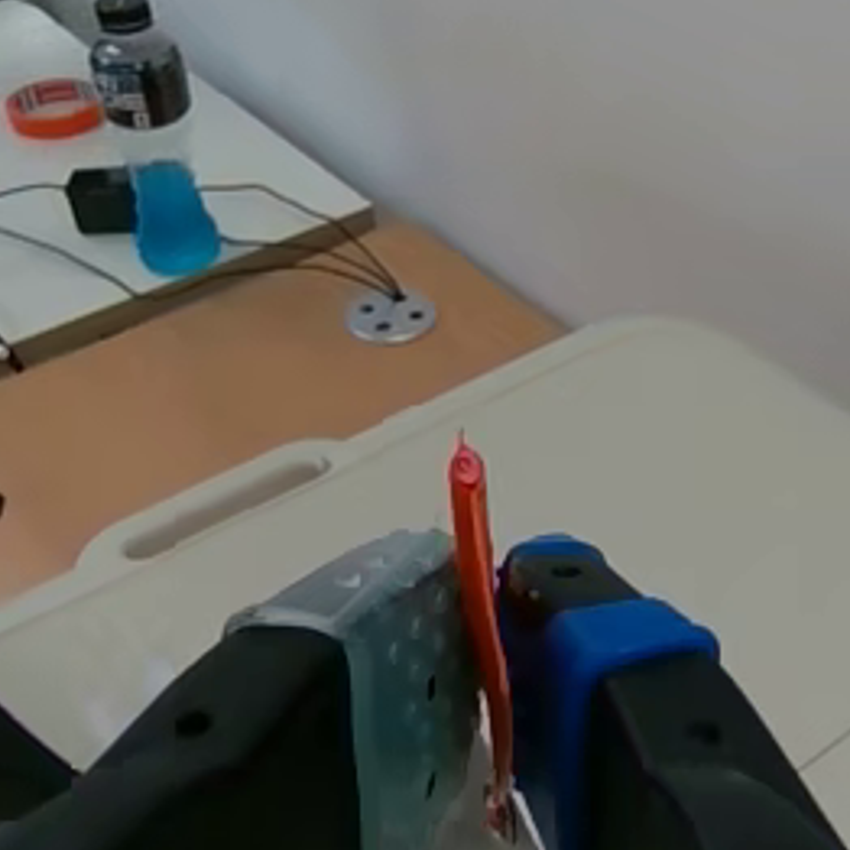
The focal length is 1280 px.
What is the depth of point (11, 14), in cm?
141.9
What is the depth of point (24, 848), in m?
0.074
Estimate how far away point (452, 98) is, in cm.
101.8
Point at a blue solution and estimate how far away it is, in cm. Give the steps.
Pixel: (176, 228)
Edges: (171, 163), (181, 273)
Size in the image = sqrt((181 - 171)^2 + (273 - 163)^2) = 110 px
True size ≈ 9.0 cm
Distance from the camera = focal length * true size / size in the image = 1280 * 9.0 / 110 = 104.7 cm
